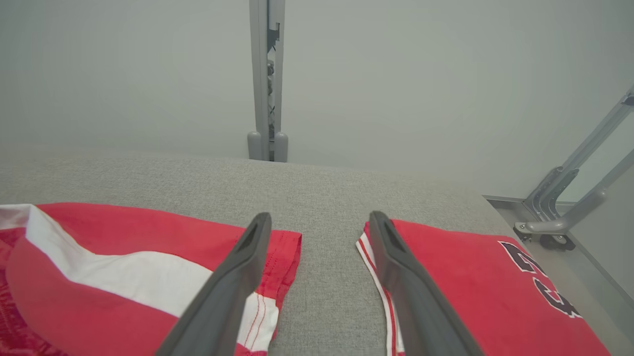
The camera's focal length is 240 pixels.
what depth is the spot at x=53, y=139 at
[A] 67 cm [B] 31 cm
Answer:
A
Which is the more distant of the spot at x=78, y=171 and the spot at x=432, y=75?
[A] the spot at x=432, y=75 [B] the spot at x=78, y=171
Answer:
A
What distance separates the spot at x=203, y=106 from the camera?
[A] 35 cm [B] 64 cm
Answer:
B
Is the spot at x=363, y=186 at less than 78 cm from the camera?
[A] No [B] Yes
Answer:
B
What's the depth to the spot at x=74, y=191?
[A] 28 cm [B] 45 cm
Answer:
A
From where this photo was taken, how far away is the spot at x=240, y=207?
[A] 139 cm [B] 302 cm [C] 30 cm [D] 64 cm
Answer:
C
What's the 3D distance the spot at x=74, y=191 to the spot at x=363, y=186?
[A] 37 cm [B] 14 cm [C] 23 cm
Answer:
A
